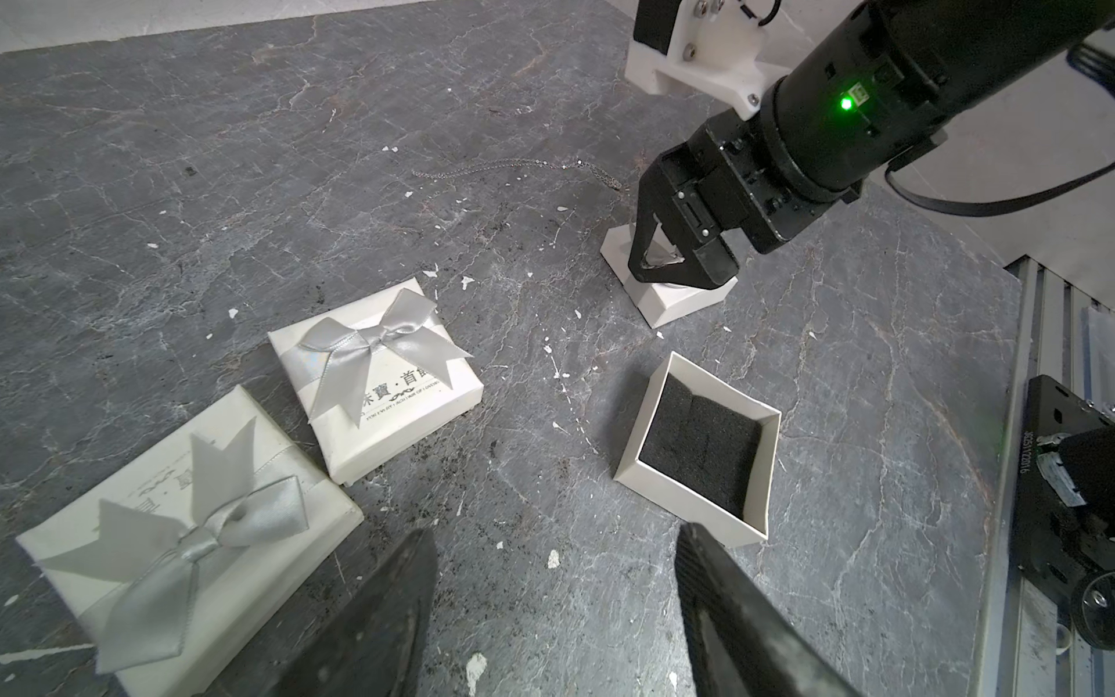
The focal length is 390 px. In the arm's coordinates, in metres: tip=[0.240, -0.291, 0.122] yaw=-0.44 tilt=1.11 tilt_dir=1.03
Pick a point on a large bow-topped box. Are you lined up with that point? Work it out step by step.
Large bow-topped box: pixel (187, 545)
Where the gripper would land if it went straight down: (510, 594)
Error right in the image ≈ -0.118 m
Error up in the image ≈ 0.009 m
Image right, in the arm's axes = (cos(yaw), sin(yaw)) = (cos(-0.44), sin(-0.44)) = (0.905, -0.426)
Image up, in the arm's axes = (-sin(yaw), cos(yaw)) = (0.426, 0.905)
Move = error right × image right + error up × image up = -0.118 × (0.905, -0.426) + 0.009 × (0.426, 0.905) = (-0.103, 0.058) m
New position = tip + move = (0.240, -0.291) + (-0.103, 0.058) = (0.137, -0.233) m
Length of the move = √((-0.103)² + 0.058²) = 0.118 m
Lined up (within 0.02 m)? 0.118 ≥ 0.02, so no
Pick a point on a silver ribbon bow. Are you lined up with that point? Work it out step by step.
Silver ribbon bow: pixel (148, 553)
Where the gripper would land if it went straight down: (510, 594)
Error right in the image ≈ -0.129 m
Error up in the image ≈ 0.007 m
Image right, in the arm's axes = (cos(yaw), sin(yaw)) = (cos(-0.44), sin(-0.44)) = (0.905, -0.426)
Image up, in the arm's axes = (-sin(yaw), cos(yaw)) = (0.426, 0.905)
Move = error right × image right + error up × image up = -0.129 × (0.905, -0.426) + 0.007 × (0.426, 0.905) = (-0.114, 0.061) m
New position = tip + move = (0.240, -0.291) + (-0.114, 0.061) = (0.126, -0.230) m
Length of the move = √((-0.114)² + 0.061²) = 0.129 m
Lined up (within 0.02 m)? 0.129 ≥ 0.02, so no
